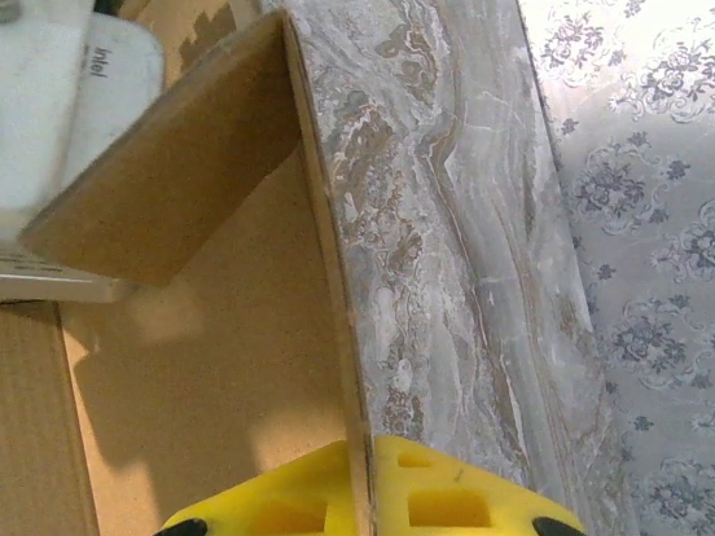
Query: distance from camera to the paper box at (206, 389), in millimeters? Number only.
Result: 146
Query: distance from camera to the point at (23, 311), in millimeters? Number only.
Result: 172
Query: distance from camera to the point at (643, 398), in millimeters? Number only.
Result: 368
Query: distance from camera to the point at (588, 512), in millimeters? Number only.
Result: 338
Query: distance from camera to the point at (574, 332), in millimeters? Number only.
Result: 367
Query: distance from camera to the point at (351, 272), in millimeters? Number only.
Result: 262
